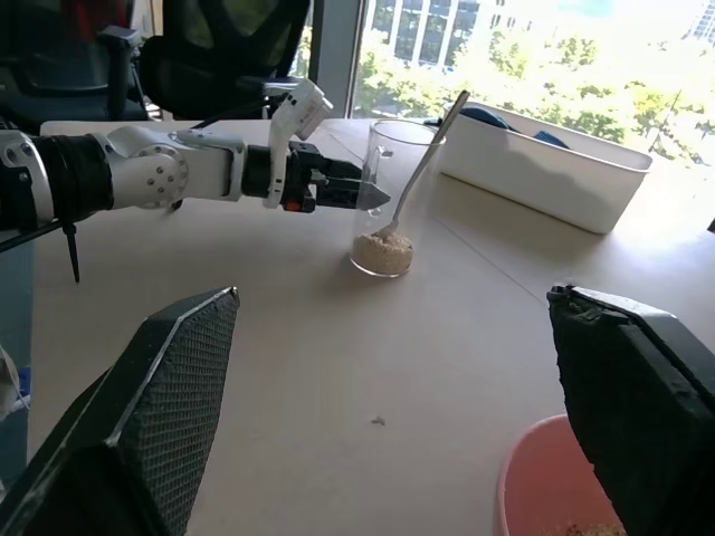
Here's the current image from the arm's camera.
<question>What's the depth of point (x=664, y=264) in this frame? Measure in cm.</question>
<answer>Around 49.8cm.</answer>
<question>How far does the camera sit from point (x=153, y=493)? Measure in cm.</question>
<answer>It's about 6.1cm away.</answer>
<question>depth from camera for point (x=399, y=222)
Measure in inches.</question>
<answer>14.6in.</answer>
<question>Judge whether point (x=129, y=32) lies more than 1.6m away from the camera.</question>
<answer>no</answer>
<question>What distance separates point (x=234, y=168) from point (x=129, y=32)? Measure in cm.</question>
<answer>About 89.5cm apart.</answer>
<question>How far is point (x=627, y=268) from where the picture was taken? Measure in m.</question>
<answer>About 0.479m.</answer>
